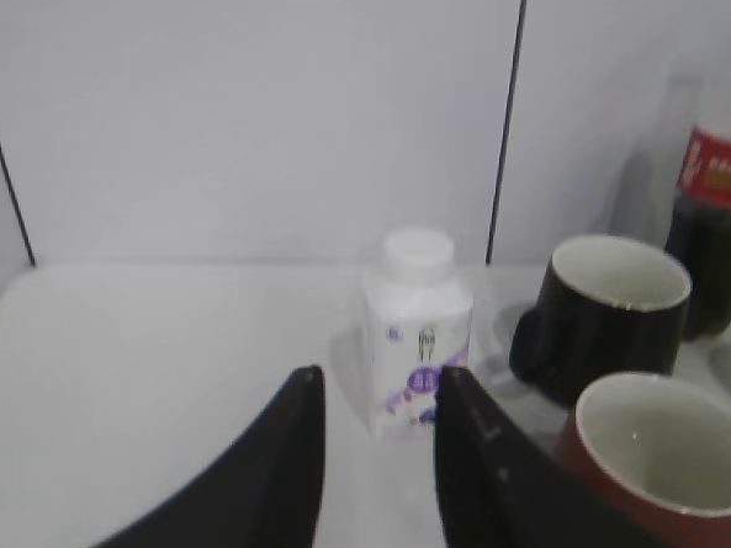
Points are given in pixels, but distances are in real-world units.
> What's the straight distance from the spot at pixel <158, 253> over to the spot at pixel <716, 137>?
16.9 inches
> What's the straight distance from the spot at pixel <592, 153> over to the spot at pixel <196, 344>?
13.2 inches
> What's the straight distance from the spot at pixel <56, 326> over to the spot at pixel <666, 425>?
16.0 inches
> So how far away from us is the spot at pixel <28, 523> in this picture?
12.5 inches
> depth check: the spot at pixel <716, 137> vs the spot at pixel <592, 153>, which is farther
The spot at pixel <592, 153>
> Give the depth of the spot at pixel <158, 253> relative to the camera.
20.6 inches
